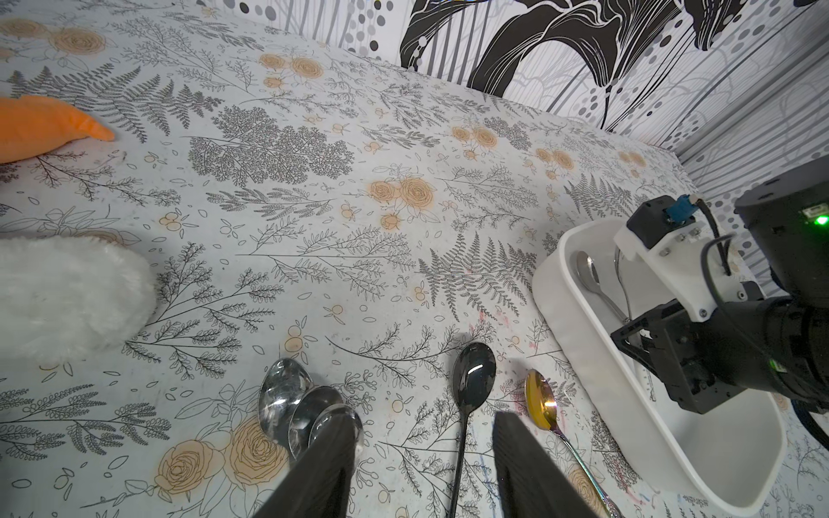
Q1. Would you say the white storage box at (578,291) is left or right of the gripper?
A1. The answer is right.

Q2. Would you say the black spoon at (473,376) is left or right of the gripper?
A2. The answer is right.

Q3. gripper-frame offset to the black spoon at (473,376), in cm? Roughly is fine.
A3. The fingertips will meet the black spoon at (473,376) after a gripper-frame move of 4 centimetres right, 10 centimetres down and 11 centimetres forward.

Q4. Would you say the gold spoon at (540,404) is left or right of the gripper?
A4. The answer is right.

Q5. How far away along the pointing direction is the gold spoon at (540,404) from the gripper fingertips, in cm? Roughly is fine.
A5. The gold spoon at (540,404) is 11 centimetres ahead.

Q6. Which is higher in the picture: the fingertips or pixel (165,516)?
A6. The fingertips are higher in the picture.

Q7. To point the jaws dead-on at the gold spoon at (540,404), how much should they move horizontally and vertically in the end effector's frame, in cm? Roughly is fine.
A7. The sideways and vertical offset from the gripper's axis to the gold spoon at (540,404) is 10 centimetres right and 13 centimetres down.

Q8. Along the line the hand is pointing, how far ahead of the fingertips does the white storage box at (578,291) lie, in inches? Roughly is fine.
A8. Around 6 inches forward.

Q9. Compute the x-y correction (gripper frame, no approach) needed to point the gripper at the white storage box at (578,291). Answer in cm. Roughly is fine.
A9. The gripper should go 14 centimetres right and 5 centimetres down.

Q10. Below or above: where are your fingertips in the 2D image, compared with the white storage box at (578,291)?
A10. The fingertips appear below the white storage box at (578,291) in the 2D image.

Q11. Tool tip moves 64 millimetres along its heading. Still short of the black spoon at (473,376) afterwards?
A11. yes

